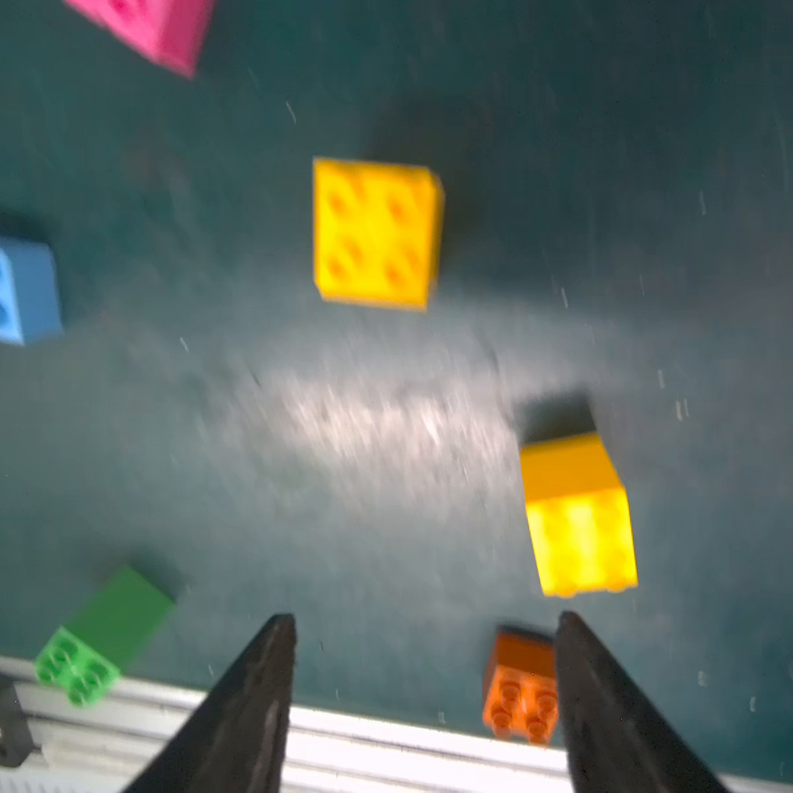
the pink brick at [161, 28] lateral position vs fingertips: left by 3.0 inches
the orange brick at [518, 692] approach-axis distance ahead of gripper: 2.5 inches
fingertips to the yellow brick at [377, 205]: 4.0 inches
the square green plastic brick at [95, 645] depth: 7.9 inches
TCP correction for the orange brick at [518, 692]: right by 1.9 inches and down by 4.7 inches
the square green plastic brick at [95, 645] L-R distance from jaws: left by 5.6 inches
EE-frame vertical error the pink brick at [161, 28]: up by 4.7 inches
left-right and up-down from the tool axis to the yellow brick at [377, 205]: left by 0.4 inches and up by 3.0 inches
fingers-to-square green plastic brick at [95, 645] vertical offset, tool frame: down by 3.8 inches
